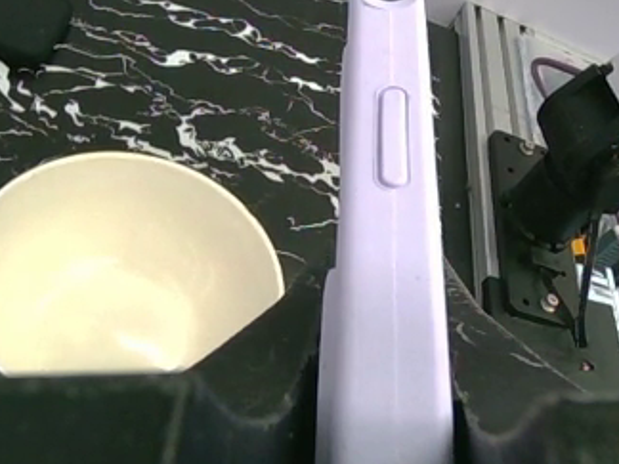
Operator: How far off is the spot at pixel (335,396) from whoever took this picture? I need it in cm.
Robot: 7.4
Operator: Checking: how far is the spot at pixel (566,88) from my camera right now? I need it in cm.
Robot: 52.8
Operator: Note to self: check how much farther the spot at pixel (216,308) is from the camera than the spot at pixel (386,224). I need it in cm.
Robot: 35.3
Operator: what's the gap in depth from the spot at pixel (18,459) to the spot at pixel (436,377)
I need it in cm.
Robot: 3.8
Operator: Taking depth into account, what's the distance between the spot at pixel (18,459) and the spot at pixel (216,308)? I need it in cm.
Robot: 40.8
Operator: The spot at pixel (358,46) is how far from the camera? I need it in cm.
Robot: 10.6
